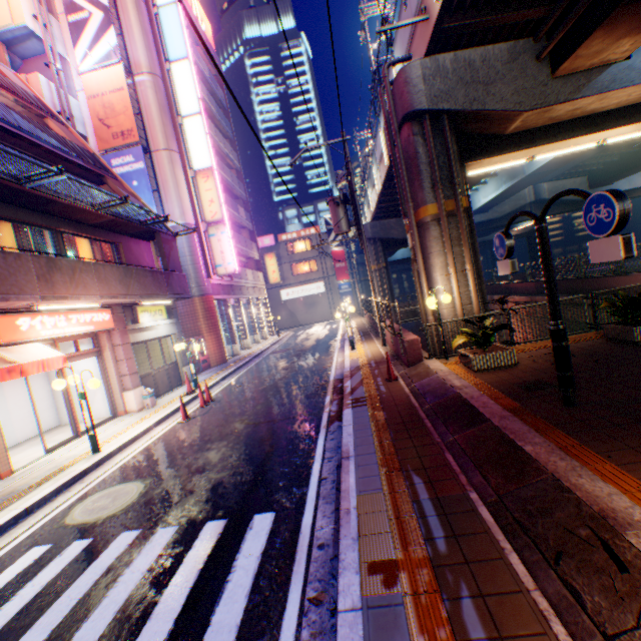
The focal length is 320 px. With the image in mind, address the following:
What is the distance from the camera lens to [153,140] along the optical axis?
19312 millimetres

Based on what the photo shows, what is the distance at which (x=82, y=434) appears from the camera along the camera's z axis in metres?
10.4

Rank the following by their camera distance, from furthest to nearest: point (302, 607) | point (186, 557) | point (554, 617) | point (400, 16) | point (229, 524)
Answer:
point (400, 16) > point (229, 524) > point (186, 557) > point (302, 607) > point (554, 617)

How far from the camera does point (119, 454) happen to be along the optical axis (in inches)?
339

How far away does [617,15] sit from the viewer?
24.3 ft

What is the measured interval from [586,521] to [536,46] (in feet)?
40.5

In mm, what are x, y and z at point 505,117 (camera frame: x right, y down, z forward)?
(5703, -6259, 9891)

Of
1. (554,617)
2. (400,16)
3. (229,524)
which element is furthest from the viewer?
(400,16)

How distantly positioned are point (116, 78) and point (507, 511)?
2565cm

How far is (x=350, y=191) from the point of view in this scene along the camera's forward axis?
1480 centimetres

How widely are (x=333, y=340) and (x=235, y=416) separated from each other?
44.6ft

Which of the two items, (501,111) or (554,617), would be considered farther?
(501,111)

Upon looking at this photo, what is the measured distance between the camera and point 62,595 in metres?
4.04

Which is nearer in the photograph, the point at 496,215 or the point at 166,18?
the point at 166,18

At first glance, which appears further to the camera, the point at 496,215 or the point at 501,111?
the point at 496,215

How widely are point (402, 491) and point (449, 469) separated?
0.82 m

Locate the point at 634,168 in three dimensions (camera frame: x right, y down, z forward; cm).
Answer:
(2440, -1179, 2491)

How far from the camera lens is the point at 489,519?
3586mm

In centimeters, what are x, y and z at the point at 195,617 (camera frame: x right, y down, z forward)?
(-131, 311, 336)

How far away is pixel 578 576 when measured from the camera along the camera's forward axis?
2.67 meters

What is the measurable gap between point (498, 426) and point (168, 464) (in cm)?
690

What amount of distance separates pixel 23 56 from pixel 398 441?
96.8 feet

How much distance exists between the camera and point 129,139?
60.7 feet
